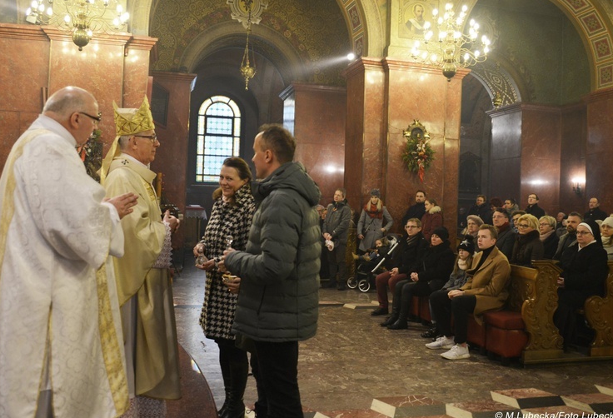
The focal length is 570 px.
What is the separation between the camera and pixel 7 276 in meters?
2.42

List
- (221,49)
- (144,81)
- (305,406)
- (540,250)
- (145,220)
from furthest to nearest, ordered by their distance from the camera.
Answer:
(221,49) > (144,81) > (540,250) > (305,406) > (145,220)

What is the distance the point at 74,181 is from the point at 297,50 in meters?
13.9

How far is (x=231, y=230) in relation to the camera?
3.67 metres

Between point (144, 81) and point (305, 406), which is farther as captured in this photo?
point (144, 81)

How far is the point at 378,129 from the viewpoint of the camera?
1156cm

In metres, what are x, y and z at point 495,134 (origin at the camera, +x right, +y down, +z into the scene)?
(5.98, -2.36, 17.98)

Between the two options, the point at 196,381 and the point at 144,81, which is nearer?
the point at 196,381

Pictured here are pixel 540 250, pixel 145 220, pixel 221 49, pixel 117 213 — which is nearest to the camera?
pixel 117 213

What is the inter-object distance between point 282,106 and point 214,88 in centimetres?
518

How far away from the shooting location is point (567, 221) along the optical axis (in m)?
7.11

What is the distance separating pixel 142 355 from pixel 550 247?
5.73 metres

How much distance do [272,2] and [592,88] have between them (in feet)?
27.7

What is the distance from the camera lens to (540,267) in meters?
5.64

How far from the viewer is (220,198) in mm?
4067

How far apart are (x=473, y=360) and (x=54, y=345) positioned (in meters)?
4.41

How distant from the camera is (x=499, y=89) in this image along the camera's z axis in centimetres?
1729

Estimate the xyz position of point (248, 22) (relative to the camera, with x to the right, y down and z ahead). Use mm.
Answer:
(-1511, -4882, 14846)

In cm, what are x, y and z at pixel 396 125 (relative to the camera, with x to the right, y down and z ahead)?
(180, -168, 1141)

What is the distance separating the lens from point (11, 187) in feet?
8.13

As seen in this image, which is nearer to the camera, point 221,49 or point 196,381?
point 196,381

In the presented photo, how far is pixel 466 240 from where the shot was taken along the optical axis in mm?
6573

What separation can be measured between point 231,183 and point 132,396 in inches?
54.9
